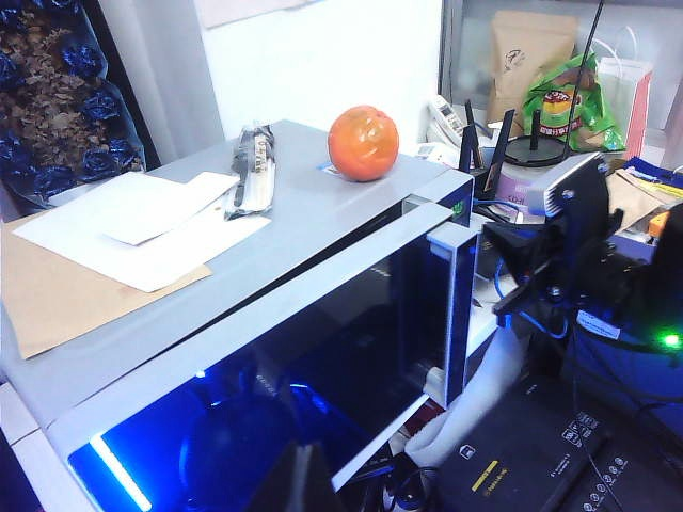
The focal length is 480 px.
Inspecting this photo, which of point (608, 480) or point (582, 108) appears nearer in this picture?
point (608, 480)

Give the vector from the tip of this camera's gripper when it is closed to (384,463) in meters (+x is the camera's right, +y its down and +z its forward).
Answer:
(0.070, 0.328, 0.765)

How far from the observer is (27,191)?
2.143ft

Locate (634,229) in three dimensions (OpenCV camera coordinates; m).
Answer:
(0.457, -0.044, 0.784)

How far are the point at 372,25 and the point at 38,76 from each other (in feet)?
1.903

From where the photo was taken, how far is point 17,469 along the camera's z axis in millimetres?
576

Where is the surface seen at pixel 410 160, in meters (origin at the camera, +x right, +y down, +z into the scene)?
(0.070, -0.113, 0.565)

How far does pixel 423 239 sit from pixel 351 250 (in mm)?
68

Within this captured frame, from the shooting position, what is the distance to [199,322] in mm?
361

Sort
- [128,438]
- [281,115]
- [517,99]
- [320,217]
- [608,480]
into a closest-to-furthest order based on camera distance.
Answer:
[128,438], [320,217], [608,480], [281,115], [517,99]

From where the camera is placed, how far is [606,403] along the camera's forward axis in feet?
2.649

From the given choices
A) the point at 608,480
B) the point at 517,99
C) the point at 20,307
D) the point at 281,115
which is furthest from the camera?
the point at 517,99

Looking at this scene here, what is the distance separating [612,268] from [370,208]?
0.218 meters

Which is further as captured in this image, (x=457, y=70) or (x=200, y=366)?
(x=457, y=70)

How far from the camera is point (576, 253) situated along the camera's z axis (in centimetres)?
39.9

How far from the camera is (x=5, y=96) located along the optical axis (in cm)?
62.9

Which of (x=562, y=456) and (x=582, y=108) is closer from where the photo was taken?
(x=562, y=456)

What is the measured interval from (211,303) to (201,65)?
19.85 inches

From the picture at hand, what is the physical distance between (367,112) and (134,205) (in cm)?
25.9

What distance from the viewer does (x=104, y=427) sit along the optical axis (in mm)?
290

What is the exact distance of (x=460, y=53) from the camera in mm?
1255

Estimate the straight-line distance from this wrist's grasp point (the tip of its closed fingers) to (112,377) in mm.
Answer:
275

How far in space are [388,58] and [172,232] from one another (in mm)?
712

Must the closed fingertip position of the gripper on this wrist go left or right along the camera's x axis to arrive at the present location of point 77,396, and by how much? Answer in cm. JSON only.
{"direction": "left", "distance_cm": 16.4}

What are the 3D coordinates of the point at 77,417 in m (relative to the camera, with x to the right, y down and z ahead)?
(-0.164, 0.097, 0.293)

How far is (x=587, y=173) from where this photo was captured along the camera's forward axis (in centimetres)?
37.7

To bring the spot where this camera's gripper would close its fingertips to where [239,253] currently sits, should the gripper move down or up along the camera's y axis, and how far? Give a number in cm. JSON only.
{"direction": "up", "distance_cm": 4.1}
